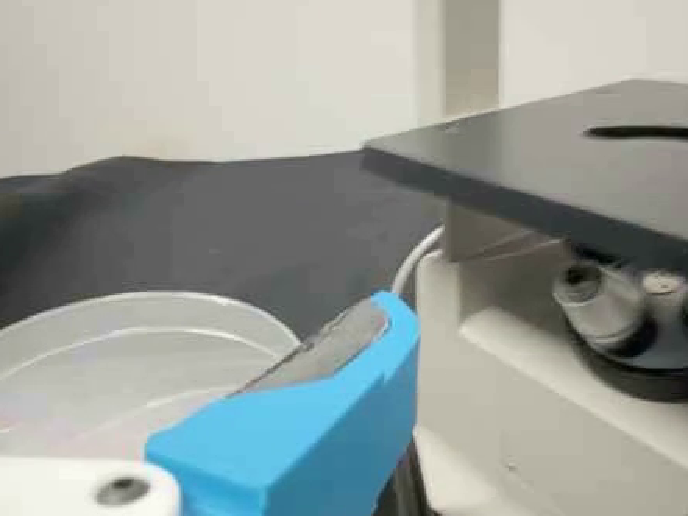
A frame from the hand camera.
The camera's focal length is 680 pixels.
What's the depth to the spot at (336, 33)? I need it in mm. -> 1115 mm.
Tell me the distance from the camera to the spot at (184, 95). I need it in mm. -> 1178 mm.
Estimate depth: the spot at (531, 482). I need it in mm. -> 318 mm.
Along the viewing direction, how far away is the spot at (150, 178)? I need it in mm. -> 1082 mm.
